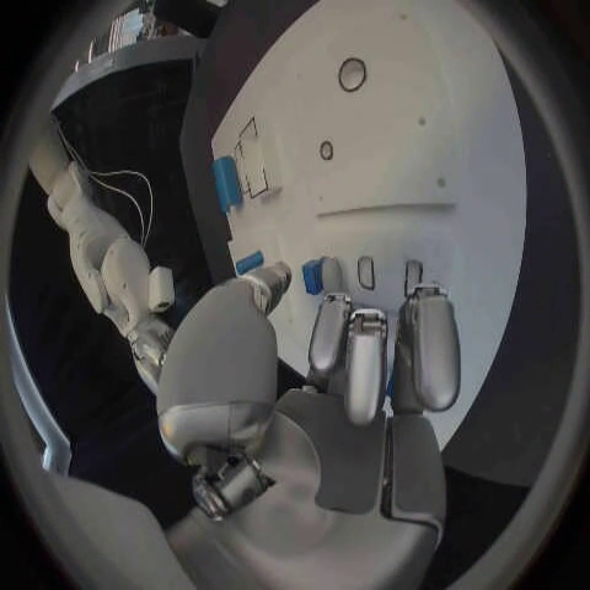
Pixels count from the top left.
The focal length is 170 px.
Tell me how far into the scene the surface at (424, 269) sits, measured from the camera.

9.5 cm.

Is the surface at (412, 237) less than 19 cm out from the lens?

Yes.

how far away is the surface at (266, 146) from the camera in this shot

14.5 cm.

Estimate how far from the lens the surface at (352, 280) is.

14.3 cm.

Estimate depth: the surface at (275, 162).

15.3 cm.

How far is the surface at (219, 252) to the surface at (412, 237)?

40.7 cm.

